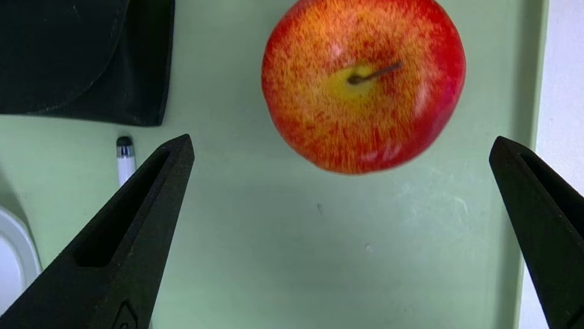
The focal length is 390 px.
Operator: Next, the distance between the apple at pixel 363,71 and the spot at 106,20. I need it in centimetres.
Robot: 11.0
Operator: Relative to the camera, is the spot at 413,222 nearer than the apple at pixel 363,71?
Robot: no
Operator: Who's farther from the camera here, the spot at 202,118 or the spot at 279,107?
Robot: spot at 202,118
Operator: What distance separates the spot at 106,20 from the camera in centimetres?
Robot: 16.5
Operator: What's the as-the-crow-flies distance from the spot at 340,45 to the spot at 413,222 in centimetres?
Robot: 11.9
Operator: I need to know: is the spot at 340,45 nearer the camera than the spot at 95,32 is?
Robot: yes
